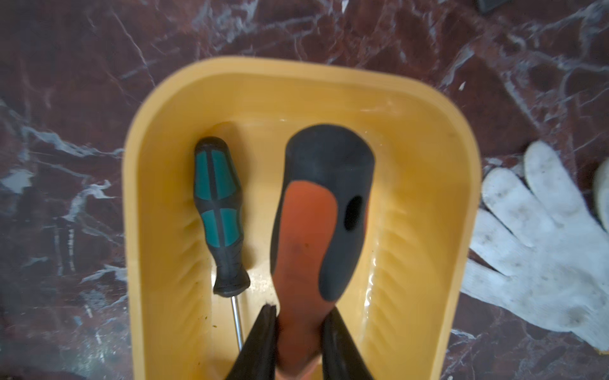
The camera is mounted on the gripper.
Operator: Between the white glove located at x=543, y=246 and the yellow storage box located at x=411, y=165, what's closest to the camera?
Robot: I'd say the yellow storage box.
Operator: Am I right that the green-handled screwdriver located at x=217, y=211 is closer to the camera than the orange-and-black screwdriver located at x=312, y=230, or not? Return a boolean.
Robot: false
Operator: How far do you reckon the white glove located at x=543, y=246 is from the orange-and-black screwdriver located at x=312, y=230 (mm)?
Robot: My estimate is 246 mm.
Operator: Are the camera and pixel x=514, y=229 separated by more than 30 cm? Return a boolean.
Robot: false
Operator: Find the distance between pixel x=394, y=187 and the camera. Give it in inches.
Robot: Pixel x=394, y=187 sits about 6.4 in away.
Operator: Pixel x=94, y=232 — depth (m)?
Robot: I'd say 0.160 m.
